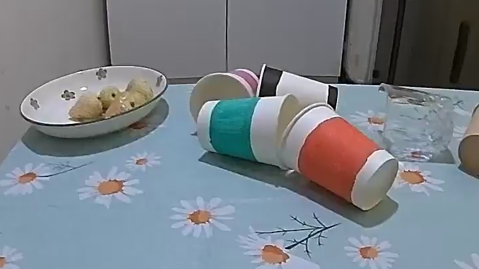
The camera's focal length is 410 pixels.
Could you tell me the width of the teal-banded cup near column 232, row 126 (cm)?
roughly 5.9 cm
